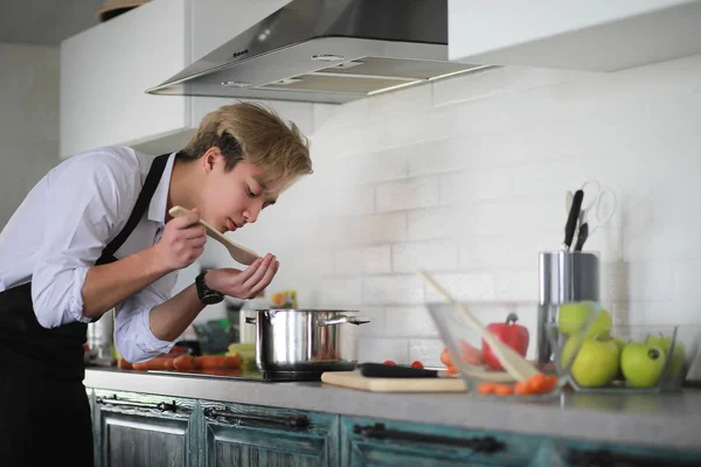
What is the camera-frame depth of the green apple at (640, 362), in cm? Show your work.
Opposite edges: (620, 361), (665, 361)
Physical size across the line of sight ~ 9.5 cm
Apparent size = 665 - 620 = 45 px
Focal length ~ 1010 px
Distance from the camera = focal length * physical size / apparent size = 1010 * 9.5 / 45 = 213.2 cm
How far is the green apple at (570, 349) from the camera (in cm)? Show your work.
Opposite edges: (579, 334), (560, 367)
Physical size across the line of sight ~ 7.6 cm
Apparent size = sqrt((579 - 560)**2 + (367 - 334)**2) = 38 px
Distance from the camera = focal length * physical size / apparent size = 1010 * 7.6 / 38 = 202.0 cm
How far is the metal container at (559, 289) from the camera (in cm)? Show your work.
Opposite edges: (546, 251), (546, 363)
Physical size across the line of sight ~ 26.5 cm
Apparent size = 363 - 251 = 112 px
Distance from the camera = focal length * physical size / apparent size = 1010 * 26.5 / 112 = 239.0 cm
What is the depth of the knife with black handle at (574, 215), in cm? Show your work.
Opposite edges: (577, 189), (566, 250)
Physical size across the line of sight ~ 14.9 cm
Apparent size = sqrt((577 - 566)**2 + (250 - 189)**2) = 62 px
Distance from the camera = focal length * physical size / apparent size = 1010 * 14.9 / 62 = 242.7 cm
